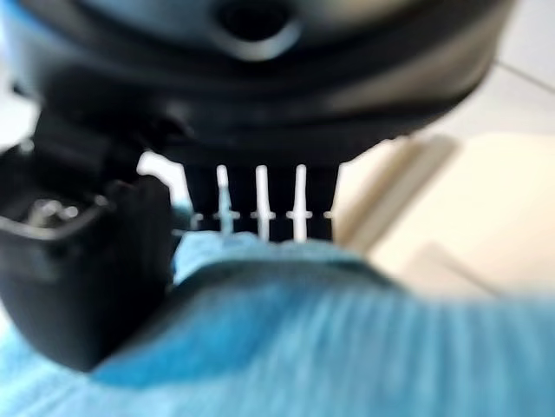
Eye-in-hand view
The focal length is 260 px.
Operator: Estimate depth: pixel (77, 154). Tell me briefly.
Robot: The distance between the lens and pixel (77, 154) is 5.2 centimeters.
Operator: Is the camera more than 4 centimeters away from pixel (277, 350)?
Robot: yes
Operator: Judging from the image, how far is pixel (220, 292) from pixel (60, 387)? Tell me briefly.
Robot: distance from pixel (220, 292) to pixel (60, 387) is roughly 4.5 centimeters
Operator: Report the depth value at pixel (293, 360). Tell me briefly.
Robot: In this image, the depth of pixel (293, 360) is roughly 5.9 centimeters.
